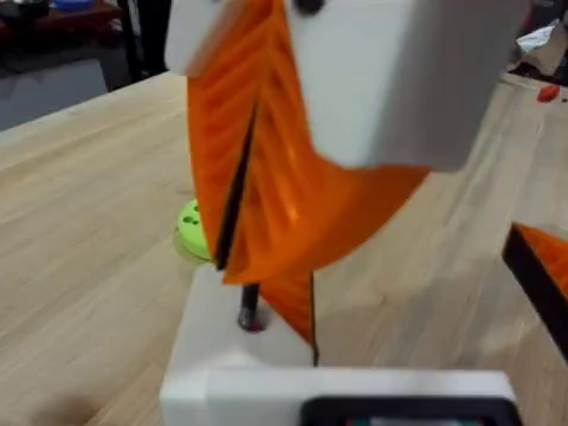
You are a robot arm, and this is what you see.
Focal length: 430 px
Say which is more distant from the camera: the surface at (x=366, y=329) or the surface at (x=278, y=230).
surface at (x=366, y=329)
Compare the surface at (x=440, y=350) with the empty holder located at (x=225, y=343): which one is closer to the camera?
empty holder located at (x=225, y=343)
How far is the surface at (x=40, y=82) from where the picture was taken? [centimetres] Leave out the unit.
144.8
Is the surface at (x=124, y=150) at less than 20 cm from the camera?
no
